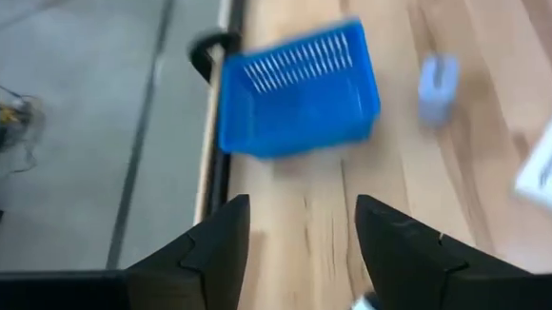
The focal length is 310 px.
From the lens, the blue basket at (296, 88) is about 36 cm away.
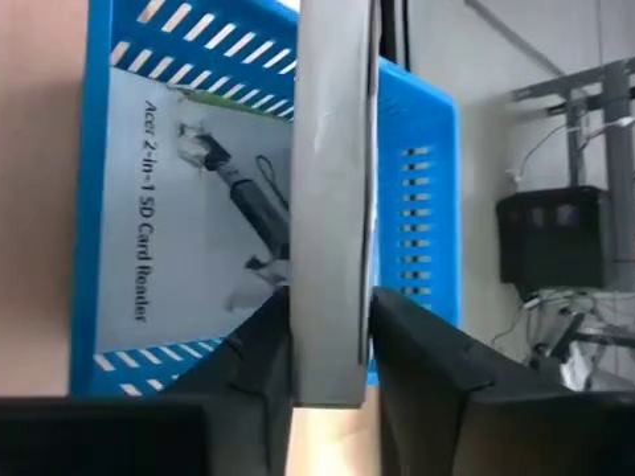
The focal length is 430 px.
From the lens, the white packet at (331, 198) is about 8 cm away.
